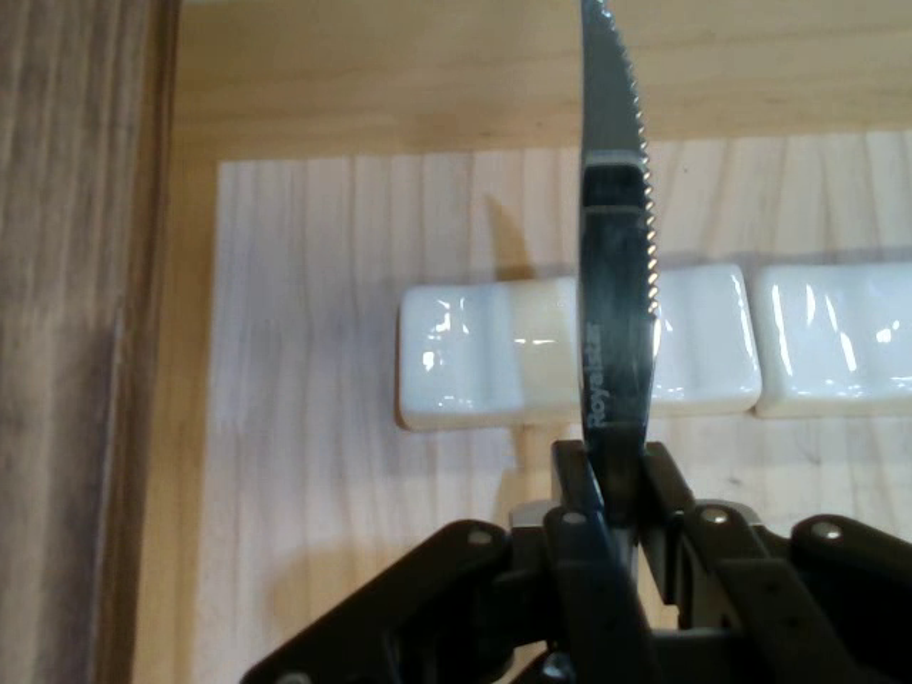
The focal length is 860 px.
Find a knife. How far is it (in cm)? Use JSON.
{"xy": [619, 274], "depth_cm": 16.2}
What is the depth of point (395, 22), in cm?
22.3
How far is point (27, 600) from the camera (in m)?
0.162
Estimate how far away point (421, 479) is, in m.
0.270
